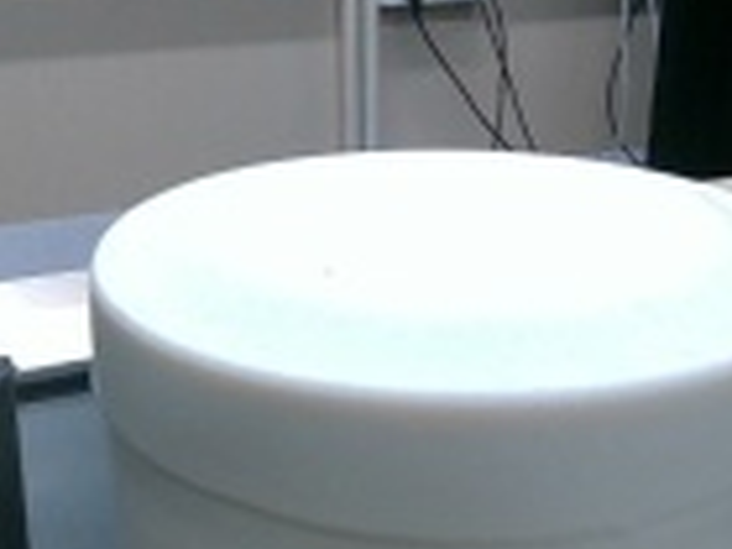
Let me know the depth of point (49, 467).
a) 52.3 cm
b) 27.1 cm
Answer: b)
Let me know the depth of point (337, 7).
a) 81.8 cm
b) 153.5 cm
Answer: b)
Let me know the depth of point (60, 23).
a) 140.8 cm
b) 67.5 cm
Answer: a)
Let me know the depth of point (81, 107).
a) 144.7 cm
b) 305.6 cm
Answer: a)
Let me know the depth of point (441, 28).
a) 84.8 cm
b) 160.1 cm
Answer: b)
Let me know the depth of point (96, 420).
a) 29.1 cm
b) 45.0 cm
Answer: a)
